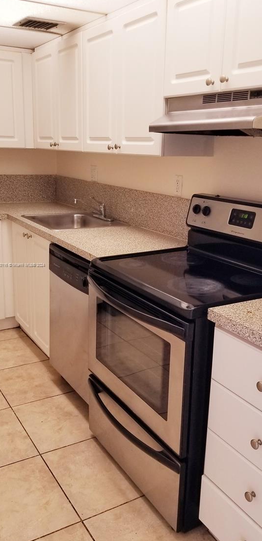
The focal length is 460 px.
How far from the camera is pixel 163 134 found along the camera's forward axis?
6.71 feet

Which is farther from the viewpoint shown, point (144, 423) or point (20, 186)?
point (20, 186)

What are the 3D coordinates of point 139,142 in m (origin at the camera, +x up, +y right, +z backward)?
(0.62, 0.04, -2.22)

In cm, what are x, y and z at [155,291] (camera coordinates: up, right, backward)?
(-7, 9, -161)

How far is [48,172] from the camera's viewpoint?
3946mm

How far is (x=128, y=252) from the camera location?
2.15m

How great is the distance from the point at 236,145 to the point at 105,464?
154 cm

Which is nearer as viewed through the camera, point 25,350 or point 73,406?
point 73,406

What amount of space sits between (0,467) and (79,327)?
714 mm

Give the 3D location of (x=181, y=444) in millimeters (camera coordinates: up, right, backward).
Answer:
(-587, 172, -1560)

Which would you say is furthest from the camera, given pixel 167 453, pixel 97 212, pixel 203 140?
pixel 97 212

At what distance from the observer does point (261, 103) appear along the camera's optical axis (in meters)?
1.56

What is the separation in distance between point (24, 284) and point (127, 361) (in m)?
1.48

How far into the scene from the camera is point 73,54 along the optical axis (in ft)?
8.88

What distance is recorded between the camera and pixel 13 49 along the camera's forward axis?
10.7ft

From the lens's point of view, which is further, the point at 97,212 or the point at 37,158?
the point at 37,158

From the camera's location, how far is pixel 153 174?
8.74 ft

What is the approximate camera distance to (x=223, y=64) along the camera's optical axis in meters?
1.65

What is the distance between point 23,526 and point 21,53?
2992mm

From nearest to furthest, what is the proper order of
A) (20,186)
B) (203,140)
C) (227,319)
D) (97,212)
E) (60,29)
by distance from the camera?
(227,319) → (203,140) → (60,29) → (97,212) → (20,186)

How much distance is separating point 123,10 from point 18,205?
1.78 metres

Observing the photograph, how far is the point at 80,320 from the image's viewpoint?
2279 mm

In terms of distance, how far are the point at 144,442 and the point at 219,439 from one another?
0.37m
